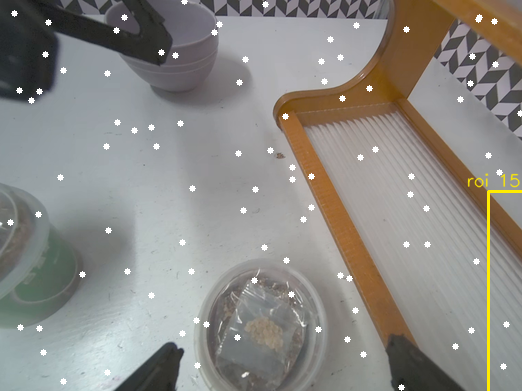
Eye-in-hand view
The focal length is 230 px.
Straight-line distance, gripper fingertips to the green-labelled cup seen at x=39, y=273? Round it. Close to 15 centimeters.
